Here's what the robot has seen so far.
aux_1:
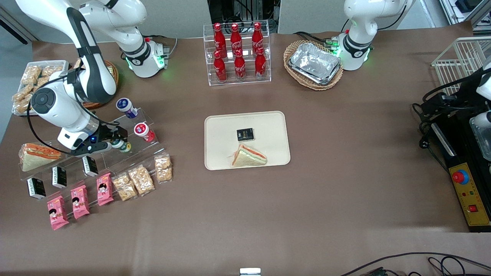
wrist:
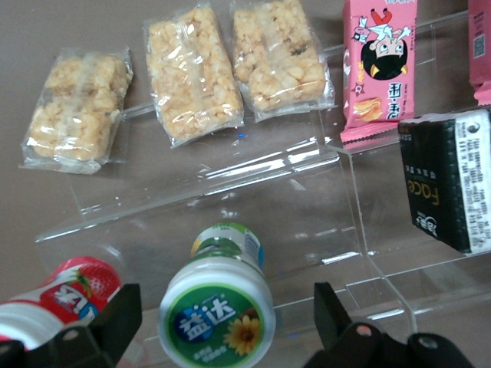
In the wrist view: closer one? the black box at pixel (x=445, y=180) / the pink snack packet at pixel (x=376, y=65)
The black box.
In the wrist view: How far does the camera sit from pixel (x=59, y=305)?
16.0 cm.
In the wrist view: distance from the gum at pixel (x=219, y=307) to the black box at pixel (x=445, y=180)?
13.3 cm.
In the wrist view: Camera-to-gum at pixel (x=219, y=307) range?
13.3 cm.
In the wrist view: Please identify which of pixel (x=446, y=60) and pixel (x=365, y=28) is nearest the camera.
Pixel (x=365, y=28).
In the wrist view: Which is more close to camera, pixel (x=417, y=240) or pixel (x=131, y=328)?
Pixel (x=131, y=328).
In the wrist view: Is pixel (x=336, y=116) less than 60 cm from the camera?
Yes.
